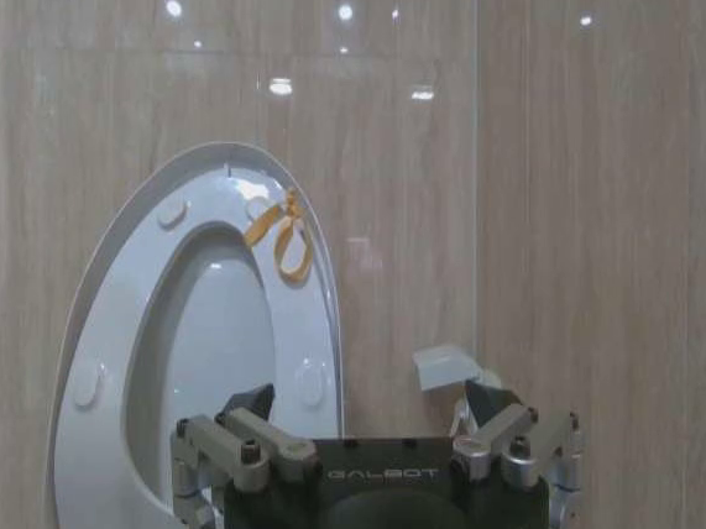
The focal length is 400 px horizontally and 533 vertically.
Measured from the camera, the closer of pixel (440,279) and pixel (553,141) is pixel (553,141).
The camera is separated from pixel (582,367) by 46.6 centimetres.
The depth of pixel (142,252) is 56.7 centimetres.
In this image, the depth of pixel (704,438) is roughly 30.7 centimetres.
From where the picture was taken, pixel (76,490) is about 49.9 centimetres away.
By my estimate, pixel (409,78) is 86.2 centimetres from the camera.
